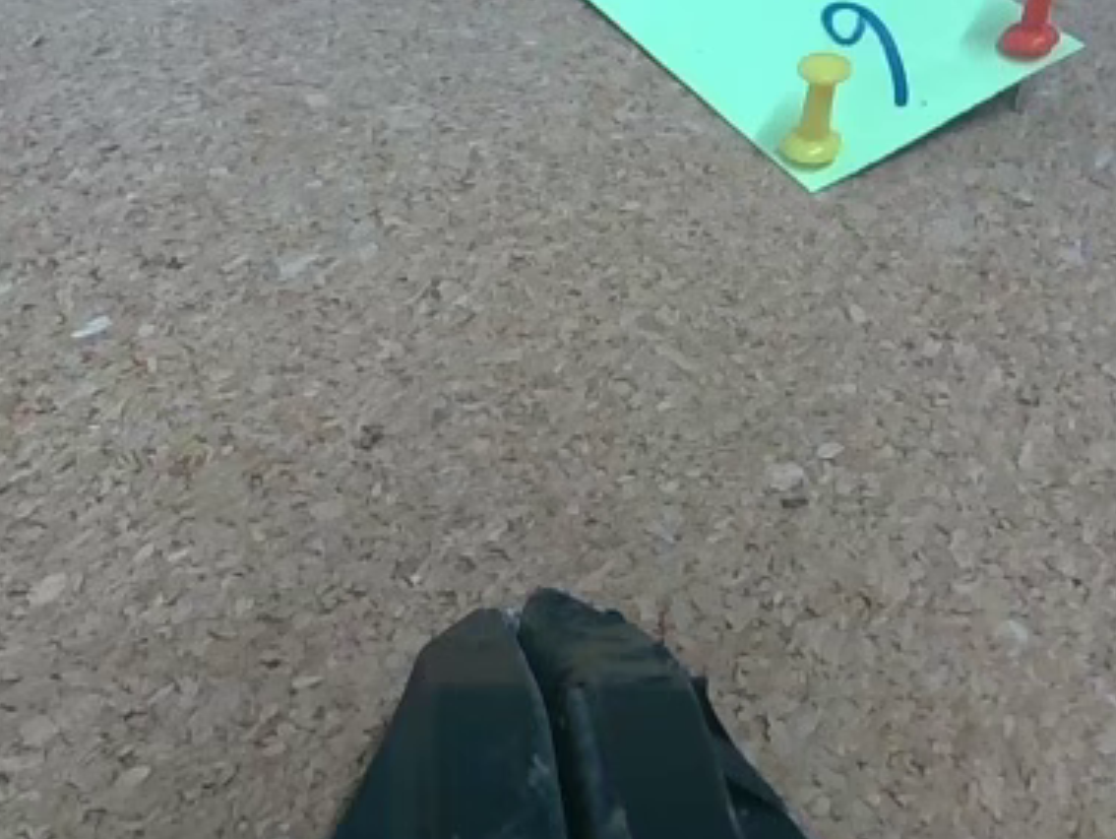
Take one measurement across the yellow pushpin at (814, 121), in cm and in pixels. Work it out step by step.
Physical span ≈ 1.4 cm
Edges: (805, 163), (831, 53)
Apparent span = √((831 - 805)² + (163 - 53)²) = 113 px
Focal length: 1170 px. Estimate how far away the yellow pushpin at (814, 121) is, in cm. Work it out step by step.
Depth = focal length · physical span / apparent span = 1170 · 1.4 / 113 = 14.5 cm
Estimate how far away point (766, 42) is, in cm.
17.7
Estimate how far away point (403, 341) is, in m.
0.13
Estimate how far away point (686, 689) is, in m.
0.08
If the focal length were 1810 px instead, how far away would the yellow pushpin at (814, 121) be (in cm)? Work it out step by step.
Depth = focal length · physical span / apparent span = 1810 · 1.4 / 113 = 22.4 cm
